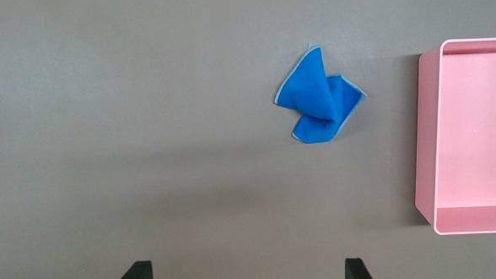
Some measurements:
The gap between the jaw tips and the blue cloth at (326, 101) is about 41 centimetres.
